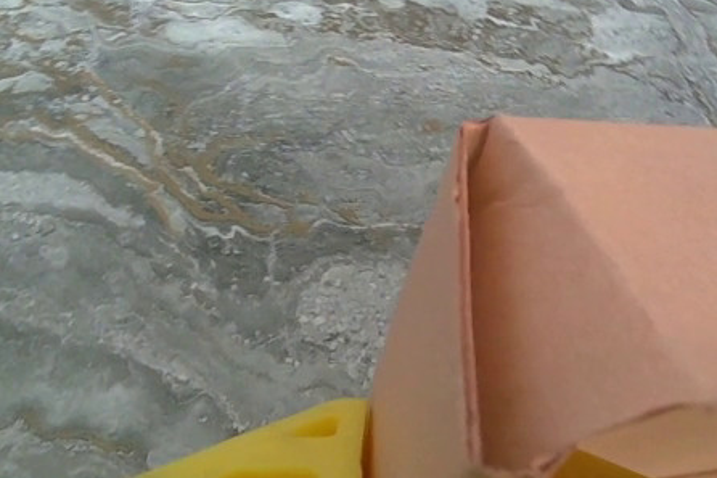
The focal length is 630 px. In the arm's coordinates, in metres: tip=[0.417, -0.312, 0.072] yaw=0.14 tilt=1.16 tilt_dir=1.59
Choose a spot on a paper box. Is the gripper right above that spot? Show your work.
Paper box: pixel (656, 300)
Spot straight below the gripper: (389, 433)
Offset right in the image ≈ 0.011 m
Offset up in the image ≈ -0.005 m, after correcting for the viewing angle (in raw pixels, the point is above the landing spot)
Image right, in the arm's axes = (cos(yaw), sin(yaw)) = (cos(0.14), sin(0.14)) = (0.990, 0.140)
Image up, in the arm's axes = (-sin(yaw), cos(yaw)) = (-0.140, 0.990)
Move = offset right × image right + offset up × image up = 0.011 × (0.990, 0.140) + (-0.005) × (-0.140, 0.990) = (0.012, -0.003) m
New position = tip + move = (0.417, -0.312) + (0.012, -0.003) = (0.429, -0.315) m
Length of the move = √(0.012² + (-0.003)²) = 0.012 m
Lined up (within 0.02 m)? 0.012 < 0.02, so yes
